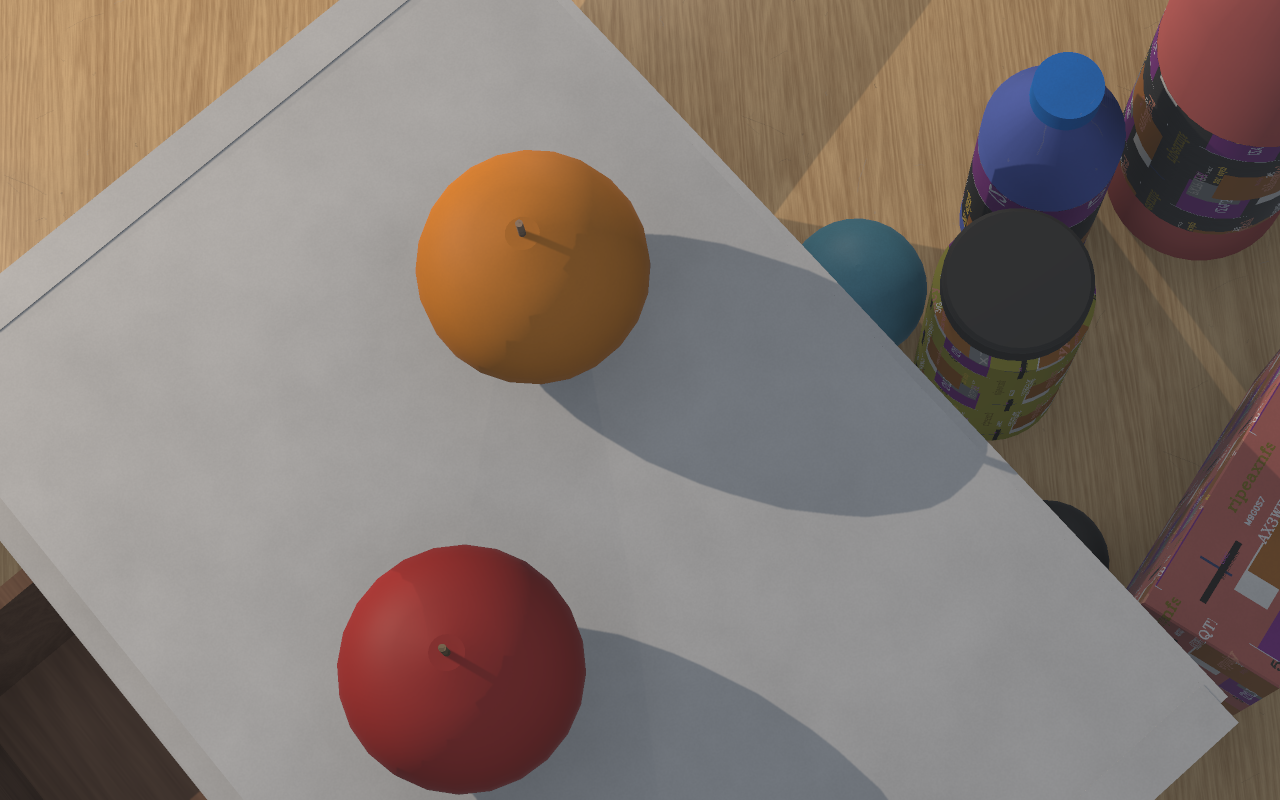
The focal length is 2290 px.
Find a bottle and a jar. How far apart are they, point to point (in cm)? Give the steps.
Bottle: at (1047, 144), depth ≈ 97.7 cm
Jar: at (1006, 318), depth ≈ 95.3 cm
Gap in the image plane ≈ 7.8 cm
Depth gap = 97.7 − 95.3 = 2.4 cm
Distance = √(gap in the image plane² + depth gap²) = √(7.8² + 2.4²) = 8.2 cm
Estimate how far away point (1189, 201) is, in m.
1.04
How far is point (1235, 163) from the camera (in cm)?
98.5
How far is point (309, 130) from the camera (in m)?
0.84
